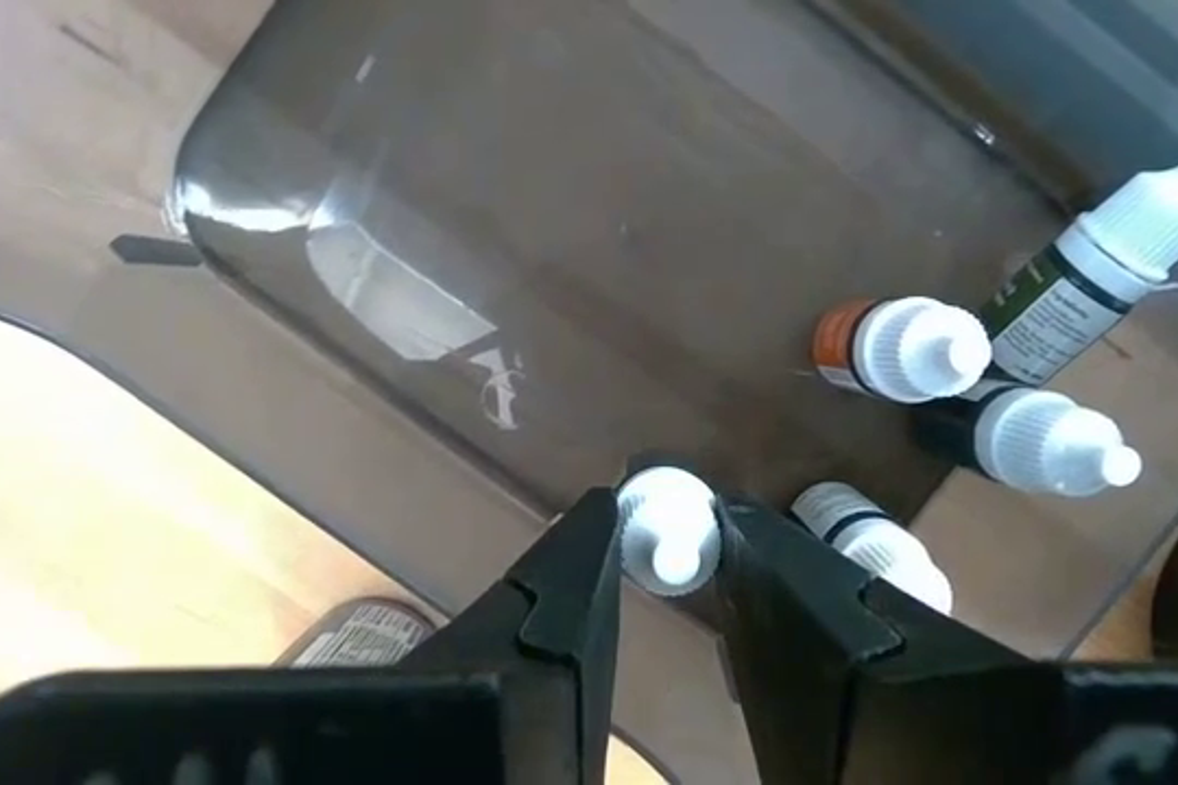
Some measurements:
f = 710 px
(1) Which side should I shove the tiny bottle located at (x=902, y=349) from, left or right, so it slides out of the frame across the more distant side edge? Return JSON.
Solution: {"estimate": "right"}
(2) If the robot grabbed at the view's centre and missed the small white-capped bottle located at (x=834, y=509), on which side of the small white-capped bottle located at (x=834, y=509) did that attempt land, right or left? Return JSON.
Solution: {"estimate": "left"}
